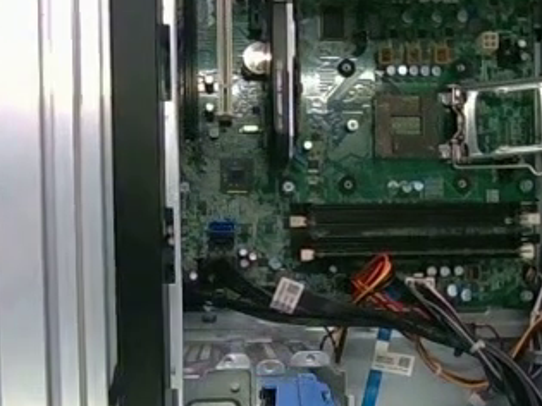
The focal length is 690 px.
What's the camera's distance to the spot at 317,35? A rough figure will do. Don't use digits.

forty-six centimetres

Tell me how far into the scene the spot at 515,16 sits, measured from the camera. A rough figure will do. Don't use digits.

forty-six centimetres

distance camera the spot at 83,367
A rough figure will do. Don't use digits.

forty-four centimetres

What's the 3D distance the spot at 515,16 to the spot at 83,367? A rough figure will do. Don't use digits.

thirty-six centimetres

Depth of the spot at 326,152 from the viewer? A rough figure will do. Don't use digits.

forty-five centimetres

